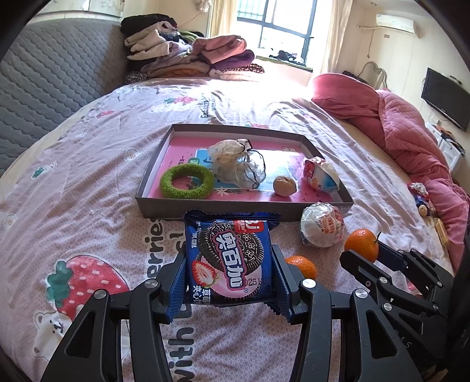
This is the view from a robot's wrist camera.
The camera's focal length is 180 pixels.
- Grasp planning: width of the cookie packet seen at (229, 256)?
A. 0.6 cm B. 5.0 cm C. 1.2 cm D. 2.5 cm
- B.
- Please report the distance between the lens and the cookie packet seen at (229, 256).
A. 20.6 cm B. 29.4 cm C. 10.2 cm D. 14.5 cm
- C.
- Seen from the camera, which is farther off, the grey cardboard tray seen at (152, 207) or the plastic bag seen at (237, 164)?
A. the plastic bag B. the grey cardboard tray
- A.
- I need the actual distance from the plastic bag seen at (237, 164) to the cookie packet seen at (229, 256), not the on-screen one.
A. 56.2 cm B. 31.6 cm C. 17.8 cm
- C.
